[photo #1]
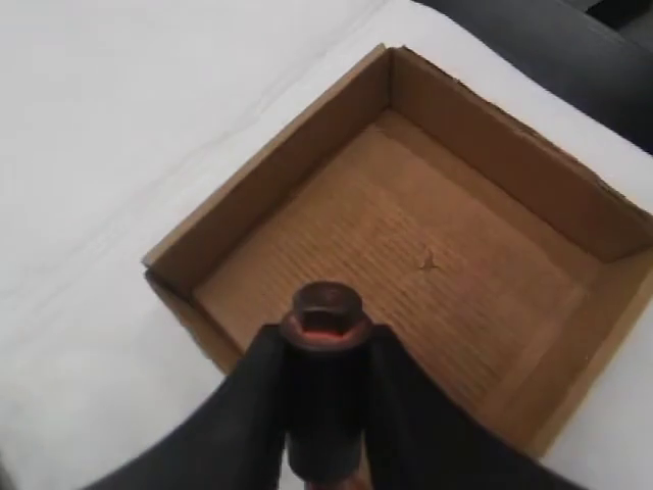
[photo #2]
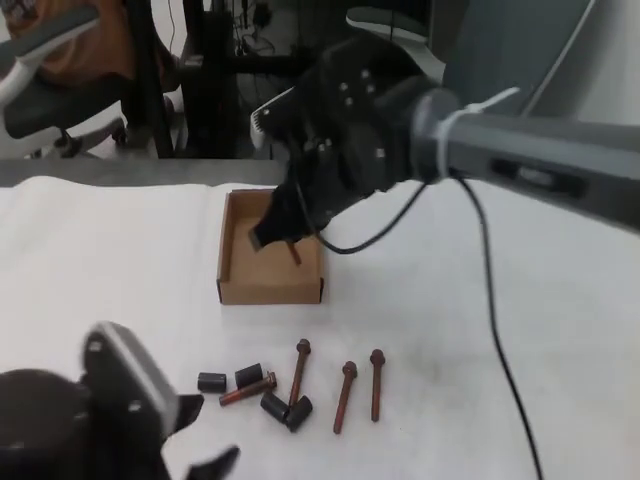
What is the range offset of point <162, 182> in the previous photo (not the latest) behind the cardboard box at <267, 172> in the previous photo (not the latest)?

by 3.8 cm

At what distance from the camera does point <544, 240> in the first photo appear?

It's about 24.6 cm away.

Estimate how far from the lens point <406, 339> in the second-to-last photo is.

Close to 23.0 cm.

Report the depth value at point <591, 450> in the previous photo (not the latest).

About 21.3 cm.

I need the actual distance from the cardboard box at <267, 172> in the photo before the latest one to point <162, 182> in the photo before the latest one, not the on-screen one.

That's roughly 7.1 cm.

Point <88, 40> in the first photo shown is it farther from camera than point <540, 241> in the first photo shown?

yep

